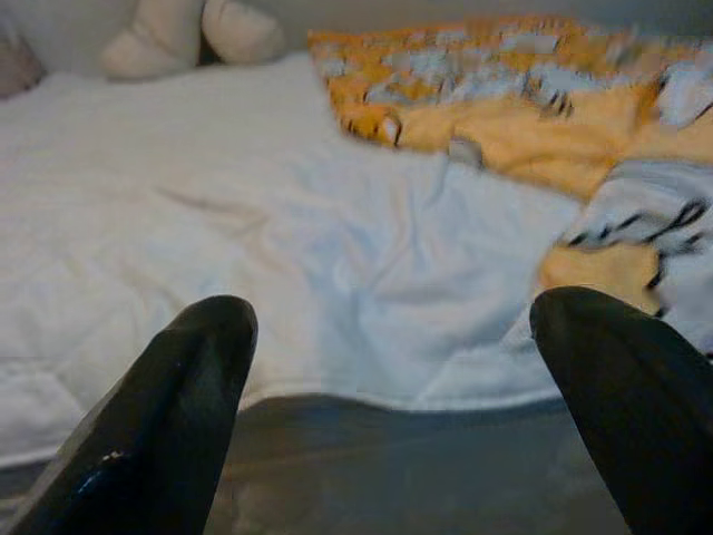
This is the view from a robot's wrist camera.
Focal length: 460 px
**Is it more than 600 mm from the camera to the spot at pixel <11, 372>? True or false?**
false

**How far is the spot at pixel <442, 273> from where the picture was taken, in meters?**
0.377 m

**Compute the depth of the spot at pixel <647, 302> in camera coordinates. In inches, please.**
13.0 in

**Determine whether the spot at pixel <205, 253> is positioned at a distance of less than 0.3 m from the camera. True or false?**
false

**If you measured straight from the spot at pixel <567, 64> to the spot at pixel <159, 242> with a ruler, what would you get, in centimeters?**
83.5 cm

